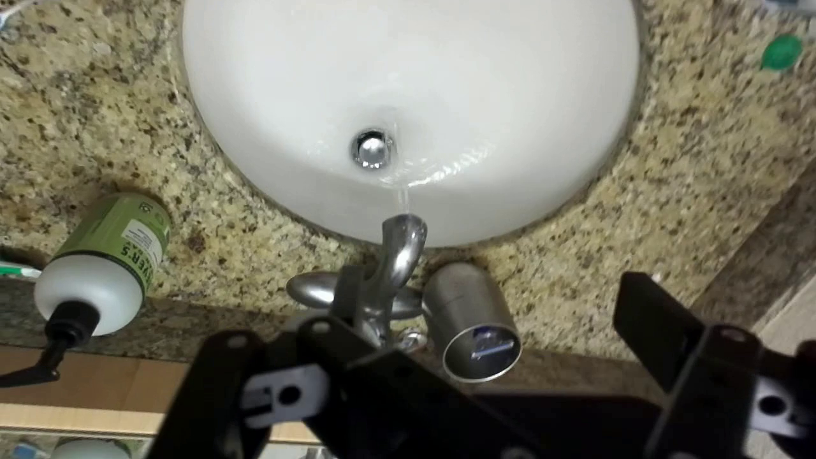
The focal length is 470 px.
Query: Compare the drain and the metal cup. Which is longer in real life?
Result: the metal cup
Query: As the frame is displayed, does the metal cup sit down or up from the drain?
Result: down
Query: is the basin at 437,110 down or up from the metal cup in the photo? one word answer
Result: up
